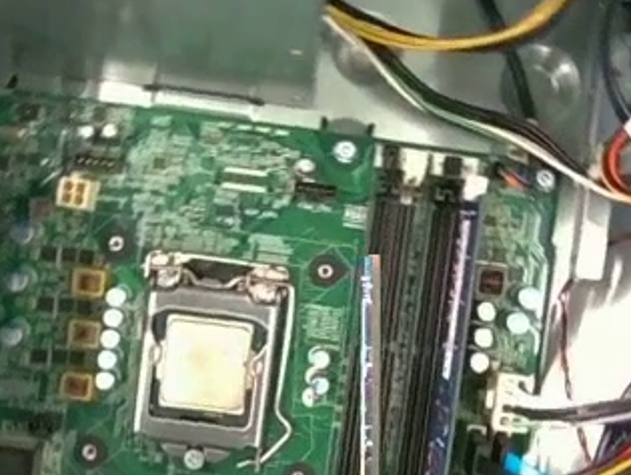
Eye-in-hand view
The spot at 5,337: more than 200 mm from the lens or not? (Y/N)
Y
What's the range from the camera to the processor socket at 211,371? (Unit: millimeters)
278
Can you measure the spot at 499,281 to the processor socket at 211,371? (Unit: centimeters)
10.7
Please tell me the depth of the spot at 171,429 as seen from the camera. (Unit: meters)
0.277
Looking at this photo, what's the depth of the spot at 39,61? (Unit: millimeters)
273
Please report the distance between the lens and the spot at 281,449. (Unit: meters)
0.282
